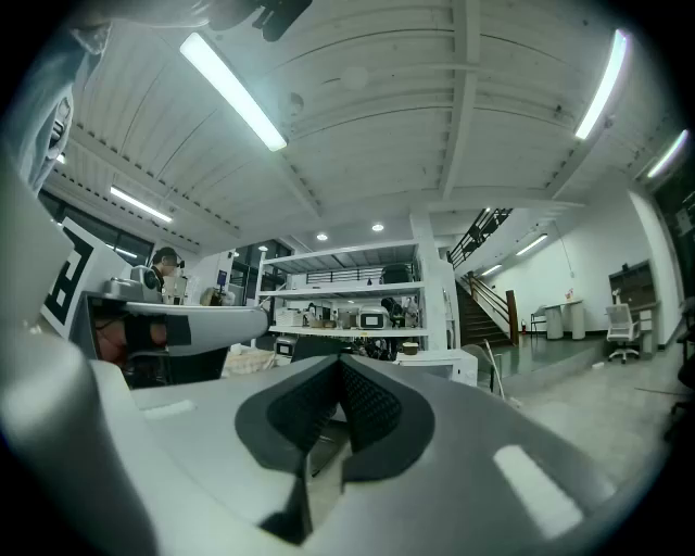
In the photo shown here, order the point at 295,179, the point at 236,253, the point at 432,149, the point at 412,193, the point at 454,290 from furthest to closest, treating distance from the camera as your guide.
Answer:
1. the point at 236,253
2. the point at 454,290
3. the point at 412,193
4. the point at 295,179
5. the point at 432,149

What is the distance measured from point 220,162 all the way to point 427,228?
278.8 centimetres

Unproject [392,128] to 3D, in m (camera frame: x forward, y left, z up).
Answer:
(1.306, -0.503, 1.479)

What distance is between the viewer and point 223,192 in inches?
81.58

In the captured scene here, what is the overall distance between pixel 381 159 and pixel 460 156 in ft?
2.948

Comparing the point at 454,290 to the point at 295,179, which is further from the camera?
the point at 454,290

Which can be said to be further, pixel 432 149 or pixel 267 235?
pixel 267 235

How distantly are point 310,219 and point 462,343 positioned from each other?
4.264 m

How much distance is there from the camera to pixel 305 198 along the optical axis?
7.122 ft

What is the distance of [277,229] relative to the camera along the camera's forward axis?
2923 millimetres

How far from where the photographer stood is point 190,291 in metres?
3.361

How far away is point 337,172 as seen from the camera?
191.1 cm

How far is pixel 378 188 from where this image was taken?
2176mm

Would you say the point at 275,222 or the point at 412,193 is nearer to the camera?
the point at 412,193

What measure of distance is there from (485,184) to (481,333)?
3376mm

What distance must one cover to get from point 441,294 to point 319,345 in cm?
140.3

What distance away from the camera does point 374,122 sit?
1256mm

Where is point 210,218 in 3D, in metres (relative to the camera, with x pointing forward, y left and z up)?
(2.548, 2.545, 1.059)

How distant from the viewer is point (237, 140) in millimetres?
1312

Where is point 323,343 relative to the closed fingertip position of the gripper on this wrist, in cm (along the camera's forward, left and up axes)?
(125.8, 16.9, -55.7)

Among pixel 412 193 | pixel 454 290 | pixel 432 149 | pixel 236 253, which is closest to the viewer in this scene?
pixel 432 149

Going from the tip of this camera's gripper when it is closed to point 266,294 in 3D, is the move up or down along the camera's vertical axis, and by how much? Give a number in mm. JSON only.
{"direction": "down", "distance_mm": 206}

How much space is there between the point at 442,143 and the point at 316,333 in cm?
248.1

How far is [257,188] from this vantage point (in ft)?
6.866

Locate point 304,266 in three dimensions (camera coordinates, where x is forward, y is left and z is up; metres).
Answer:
(2.265, 0.541, 0.105)

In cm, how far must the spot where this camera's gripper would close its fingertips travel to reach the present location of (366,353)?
234.6

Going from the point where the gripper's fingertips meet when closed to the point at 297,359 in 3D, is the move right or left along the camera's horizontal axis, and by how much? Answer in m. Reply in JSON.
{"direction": "left", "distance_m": 0.410}
